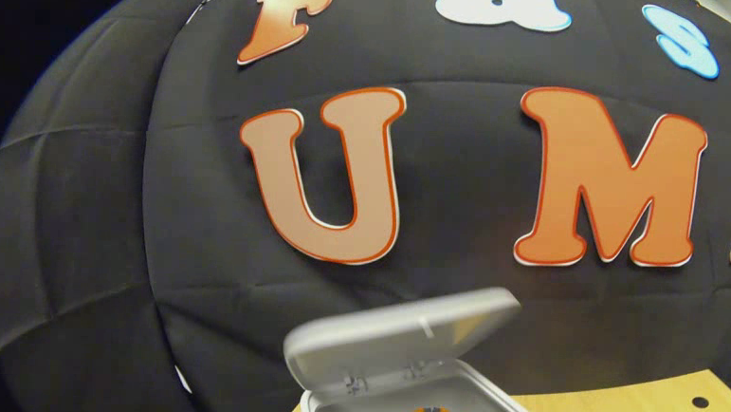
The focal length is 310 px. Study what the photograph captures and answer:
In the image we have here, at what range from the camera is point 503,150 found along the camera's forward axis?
16.97 inches

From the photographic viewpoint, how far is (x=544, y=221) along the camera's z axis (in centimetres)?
42.3

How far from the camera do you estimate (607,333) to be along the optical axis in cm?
41.3

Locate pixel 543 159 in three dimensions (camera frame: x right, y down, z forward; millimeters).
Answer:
(265, -94, 407)

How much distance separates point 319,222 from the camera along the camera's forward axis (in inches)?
21.84

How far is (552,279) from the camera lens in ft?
1.432

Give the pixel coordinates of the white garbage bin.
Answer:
(379, 340)

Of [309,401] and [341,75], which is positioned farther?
[341,75]

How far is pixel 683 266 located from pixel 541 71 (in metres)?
0.501

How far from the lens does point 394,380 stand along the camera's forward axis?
13.36 inches

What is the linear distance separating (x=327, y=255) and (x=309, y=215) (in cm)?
9.1

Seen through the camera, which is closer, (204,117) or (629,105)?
(629,105)

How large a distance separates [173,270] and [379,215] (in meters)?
0.550

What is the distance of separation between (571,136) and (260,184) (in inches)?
22.15

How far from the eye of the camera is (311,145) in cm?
54.0

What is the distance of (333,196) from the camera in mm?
541

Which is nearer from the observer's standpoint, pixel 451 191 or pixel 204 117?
pixel 451 191

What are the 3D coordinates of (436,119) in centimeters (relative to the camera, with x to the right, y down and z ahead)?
(10.4, -15.9, 45.6)
